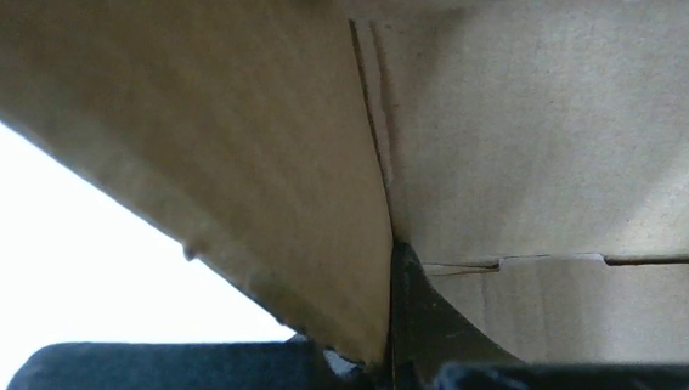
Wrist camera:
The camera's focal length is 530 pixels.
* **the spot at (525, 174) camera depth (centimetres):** 17.5
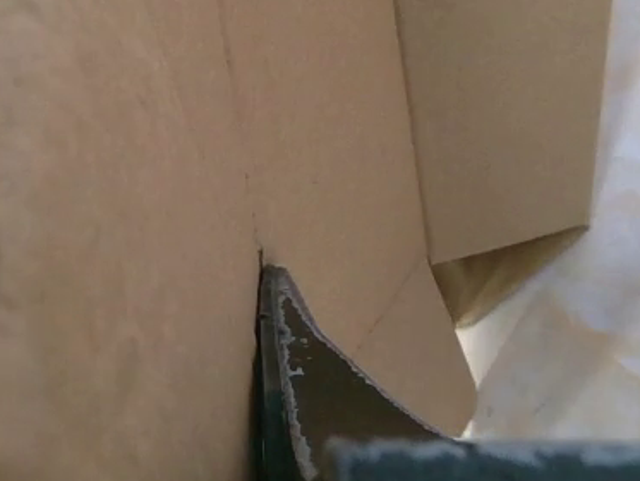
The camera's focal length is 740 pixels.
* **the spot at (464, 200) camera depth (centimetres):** 22.1
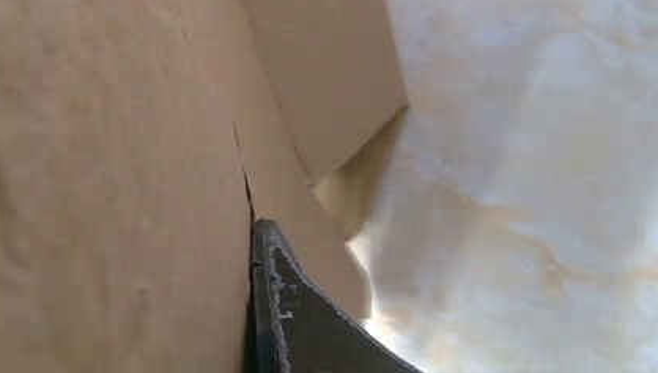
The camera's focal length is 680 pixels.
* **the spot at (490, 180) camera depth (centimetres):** 23.5
